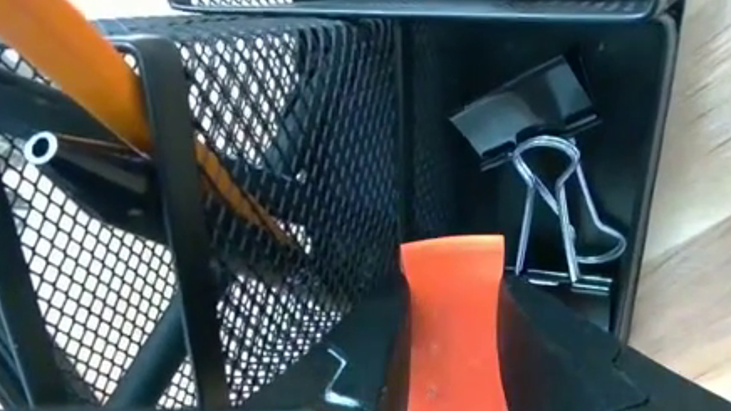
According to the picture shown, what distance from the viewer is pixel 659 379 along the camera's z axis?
0.201ft

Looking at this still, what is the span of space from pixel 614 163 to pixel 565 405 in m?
0.081

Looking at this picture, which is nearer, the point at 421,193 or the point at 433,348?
the point at 433,348

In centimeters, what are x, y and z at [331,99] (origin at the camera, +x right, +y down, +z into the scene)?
(-0.6, -2.0, 10.6)

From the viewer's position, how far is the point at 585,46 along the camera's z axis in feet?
0.419

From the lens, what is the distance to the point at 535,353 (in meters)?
0.080

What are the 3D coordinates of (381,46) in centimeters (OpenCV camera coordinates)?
(0.4, -3.5, 12.0)

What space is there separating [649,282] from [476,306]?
76 mm

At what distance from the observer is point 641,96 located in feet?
0.409

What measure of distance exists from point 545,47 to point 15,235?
12.1cm

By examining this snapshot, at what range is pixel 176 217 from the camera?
0.249 ft

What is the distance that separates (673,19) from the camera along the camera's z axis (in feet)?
0.381

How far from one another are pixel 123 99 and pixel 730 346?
15.2 centimetres

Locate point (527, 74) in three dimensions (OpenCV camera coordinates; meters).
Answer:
(0.040, -0.032, 0.131)

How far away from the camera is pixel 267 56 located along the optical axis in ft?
0.292

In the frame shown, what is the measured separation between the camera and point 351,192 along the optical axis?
0.118 meters

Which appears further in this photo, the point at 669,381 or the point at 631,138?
the point at 631,138

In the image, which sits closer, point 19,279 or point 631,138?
point 19,279

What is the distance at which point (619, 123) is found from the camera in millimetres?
129

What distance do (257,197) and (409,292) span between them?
3.1 centimetres

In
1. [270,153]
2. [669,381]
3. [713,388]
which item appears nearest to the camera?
[669,381]

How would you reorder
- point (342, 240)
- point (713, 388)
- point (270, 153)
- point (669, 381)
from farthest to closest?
point (713, 388) → point (342, 240) → point (270, 153) → point (669, 381)

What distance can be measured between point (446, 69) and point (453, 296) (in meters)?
0.073
